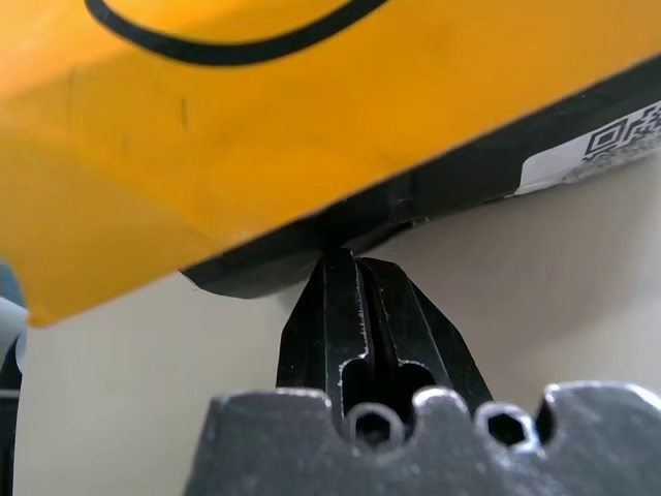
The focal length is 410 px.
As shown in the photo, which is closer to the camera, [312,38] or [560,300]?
[312,38]

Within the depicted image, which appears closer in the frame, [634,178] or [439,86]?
[439,86]

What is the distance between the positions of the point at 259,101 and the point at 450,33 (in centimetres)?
3.2

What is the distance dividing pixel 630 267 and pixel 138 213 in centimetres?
10.8

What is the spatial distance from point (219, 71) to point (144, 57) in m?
0.01

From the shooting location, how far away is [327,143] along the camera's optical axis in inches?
2.75

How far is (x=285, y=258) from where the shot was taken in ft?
0.29

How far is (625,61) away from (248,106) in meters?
0.06

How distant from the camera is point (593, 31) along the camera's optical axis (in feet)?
0.21

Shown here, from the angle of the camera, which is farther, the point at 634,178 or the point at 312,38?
the point at 634,178

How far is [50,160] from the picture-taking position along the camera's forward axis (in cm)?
6.4

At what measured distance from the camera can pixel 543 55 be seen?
66 millimetres

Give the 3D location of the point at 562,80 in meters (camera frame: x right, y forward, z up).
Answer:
(0.040, 0.068, 0.028)

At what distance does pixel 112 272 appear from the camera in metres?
0.07

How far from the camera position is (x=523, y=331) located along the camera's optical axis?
0.10 meters

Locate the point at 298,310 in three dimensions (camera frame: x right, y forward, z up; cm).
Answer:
(-0.5, 7.5, -1.1)

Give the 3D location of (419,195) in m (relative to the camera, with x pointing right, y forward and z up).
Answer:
(0.021, 0.089, 0.011)

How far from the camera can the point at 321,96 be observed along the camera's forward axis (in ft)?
0.22

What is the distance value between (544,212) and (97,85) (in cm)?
10.3

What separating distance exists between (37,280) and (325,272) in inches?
2.04

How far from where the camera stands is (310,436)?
4.8cm
